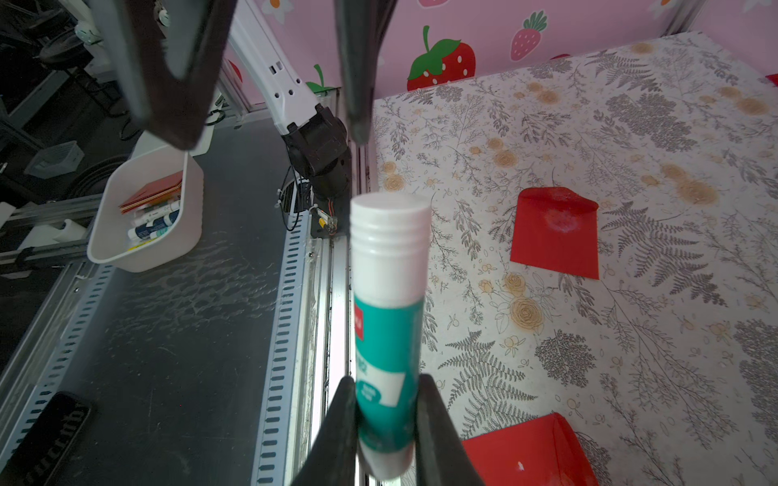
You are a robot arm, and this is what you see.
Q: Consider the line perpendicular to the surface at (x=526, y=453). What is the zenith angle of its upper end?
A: roughly 3 degrees
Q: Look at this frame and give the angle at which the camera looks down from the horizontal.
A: roughly 59 degrees
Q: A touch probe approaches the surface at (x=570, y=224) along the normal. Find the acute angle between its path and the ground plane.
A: roughly 83 degrees
